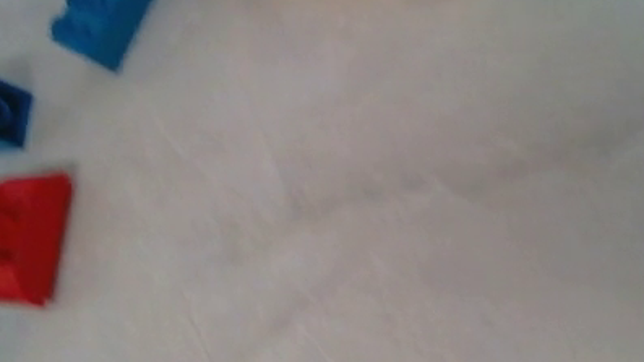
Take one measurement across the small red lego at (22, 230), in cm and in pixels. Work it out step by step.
Physical size: about 5.7 cm
Edge pixels: (9, 302), (32, 177)
Size in the image = sqrt((32 - 9)^2 + (302 - 177)^2) = 127 px
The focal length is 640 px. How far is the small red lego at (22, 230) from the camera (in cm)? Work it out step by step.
Distance from the camera = focal length * physical size / size in the image = 640 * 5.7 / 127 = 28.7 cm
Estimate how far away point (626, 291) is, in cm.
18.6
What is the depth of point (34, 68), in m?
0.34
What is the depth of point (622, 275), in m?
0.19
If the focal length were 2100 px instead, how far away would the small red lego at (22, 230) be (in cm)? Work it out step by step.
Distance from the camera = focal length * physical size / size in the image = 2100 * 5.7 / 127 = 94.3 cm
